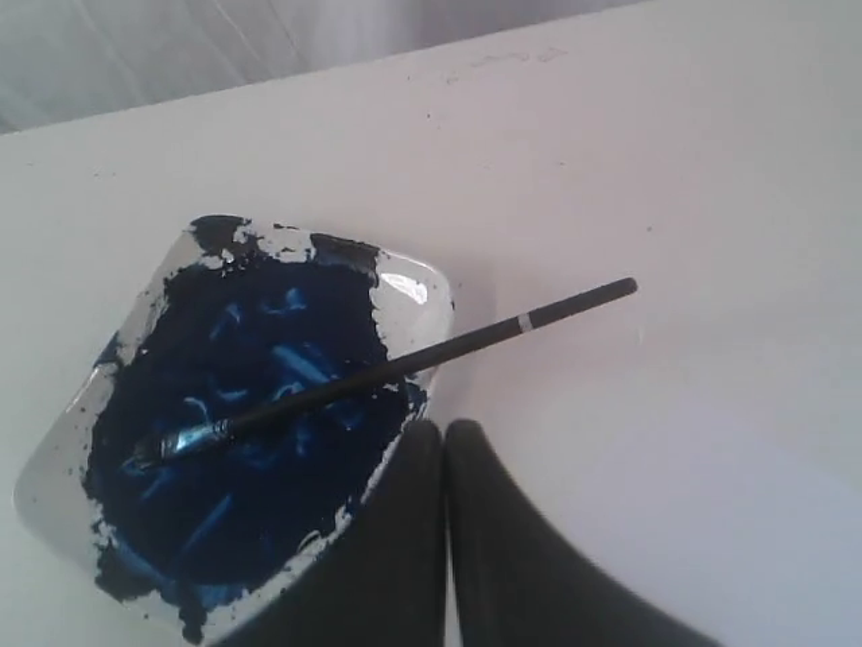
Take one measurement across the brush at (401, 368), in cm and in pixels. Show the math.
Actual size ≈ 31.2 cm
Endpoints: (136, 458), (636, 290)
Size in the image = √((636 - 136)² + (458 - 290)²) = 527 px
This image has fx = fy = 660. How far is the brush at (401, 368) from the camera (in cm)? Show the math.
Depth = focal length · actual size / size in the image = 660 · 31.2 / 527 = 39.1 cm
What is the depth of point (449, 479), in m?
0.095
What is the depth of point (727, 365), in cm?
33.2
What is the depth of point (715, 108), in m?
0.413
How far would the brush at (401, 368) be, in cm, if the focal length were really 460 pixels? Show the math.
Depth = focal length · actual size / size in the image = 460 · 31.2 / 527 = 27.2 cm
